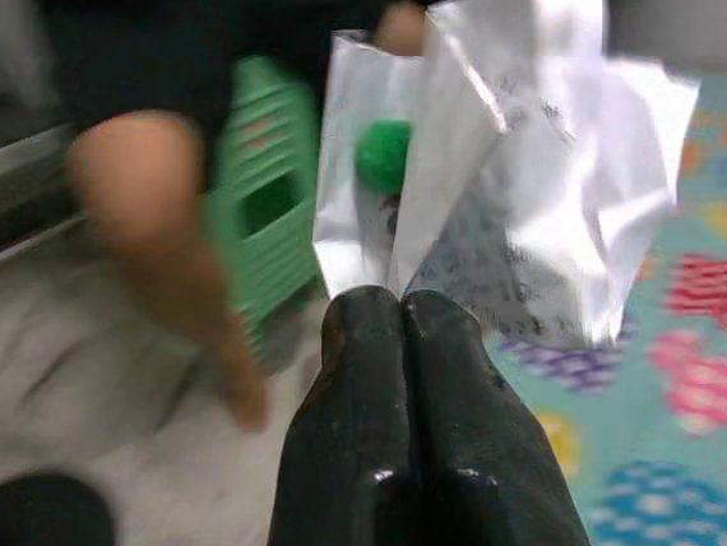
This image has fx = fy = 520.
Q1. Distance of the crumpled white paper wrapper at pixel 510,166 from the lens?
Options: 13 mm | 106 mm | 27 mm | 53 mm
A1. 106 mm

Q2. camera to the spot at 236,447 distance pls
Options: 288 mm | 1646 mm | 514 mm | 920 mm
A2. 920 mm

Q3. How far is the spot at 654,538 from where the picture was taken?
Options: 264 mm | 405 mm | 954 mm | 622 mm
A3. 405 mm

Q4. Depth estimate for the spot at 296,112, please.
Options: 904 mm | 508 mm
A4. 904 mm

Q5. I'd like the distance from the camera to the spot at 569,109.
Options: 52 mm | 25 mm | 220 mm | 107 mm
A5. 107 mm

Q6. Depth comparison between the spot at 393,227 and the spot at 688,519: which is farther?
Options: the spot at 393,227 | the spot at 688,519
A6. the spot at 688,519

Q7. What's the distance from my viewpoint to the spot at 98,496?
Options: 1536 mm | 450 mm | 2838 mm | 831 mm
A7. 831 mm

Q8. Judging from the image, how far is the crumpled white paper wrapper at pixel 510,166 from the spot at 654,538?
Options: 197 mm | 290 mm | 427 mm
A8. 427 mm

